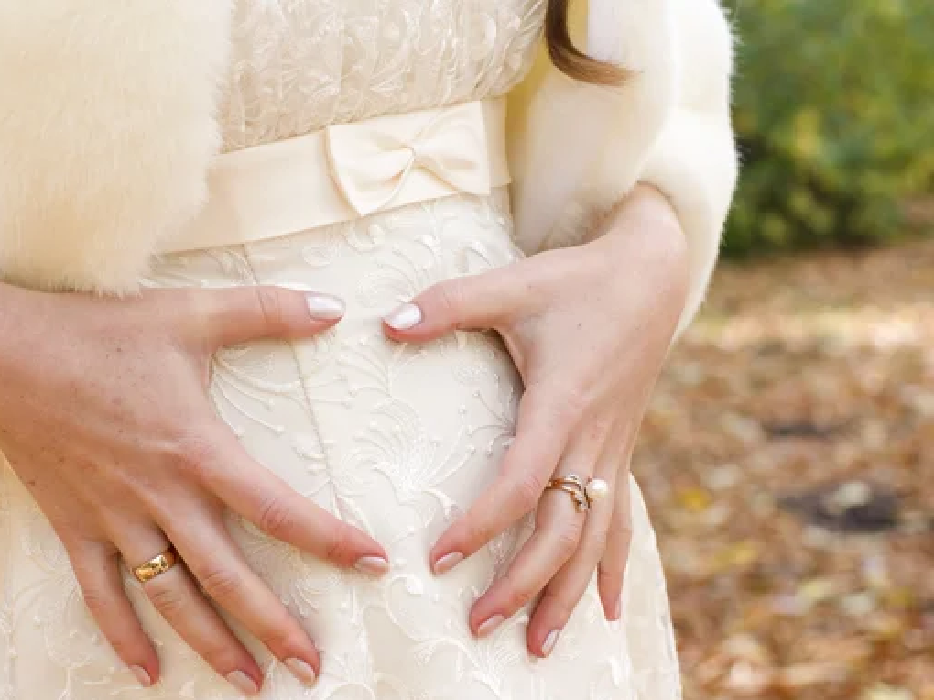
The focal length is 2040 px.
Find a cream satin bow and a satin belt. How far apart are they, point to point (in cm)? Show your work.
Cream satin bow: pixel (407, 154), depth ≈ 76.0 cm
Satin belt: pixel (348, 175), depth ≈ 74.2 cm
Offset in the image plane ≈ 2.3 cm
Depth offset = 76.0 - 74.2 = 1.8 cm
Distance = sqrt(offset in the image plane^2 + depth offset^2) = sqrt(2.3^2 + 1.8^2) = 2.9 cm
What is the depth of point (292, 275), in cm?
73.4
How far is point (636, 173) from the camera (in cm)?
83.0
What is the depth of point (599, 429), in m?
0.76
